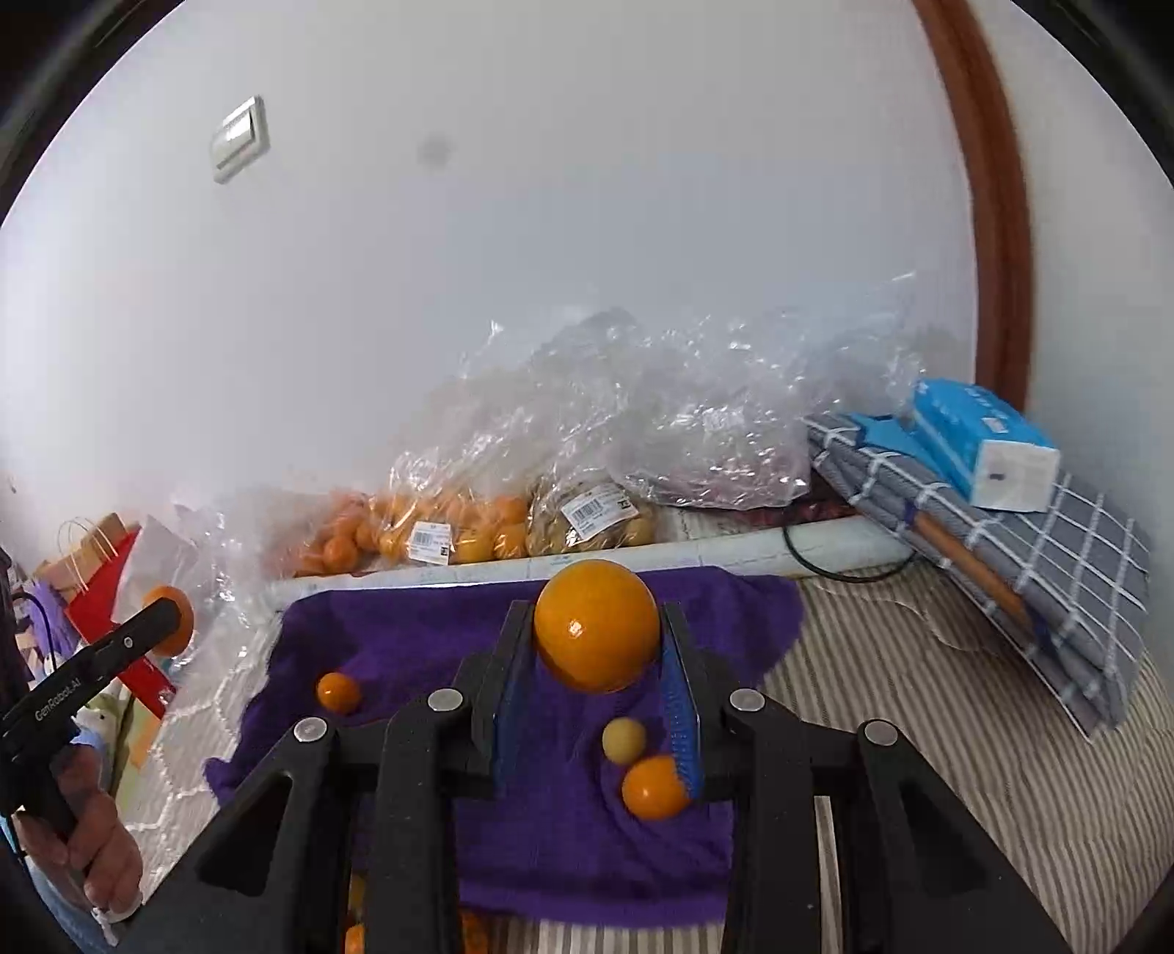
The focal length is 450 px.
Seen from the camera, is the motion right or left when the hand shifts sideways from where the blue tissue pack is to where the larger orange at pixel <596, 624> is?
left
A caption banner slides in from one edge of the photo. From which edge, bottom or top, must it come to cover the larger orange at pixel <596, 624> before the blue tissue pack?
bottom
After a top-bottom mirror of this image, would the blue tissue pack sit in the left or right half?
right
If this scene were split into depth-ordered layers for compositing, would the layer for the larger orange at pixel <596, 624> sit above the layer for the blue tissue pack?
yes
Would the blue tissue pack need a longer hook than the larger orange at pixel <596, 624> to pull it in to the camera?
yes
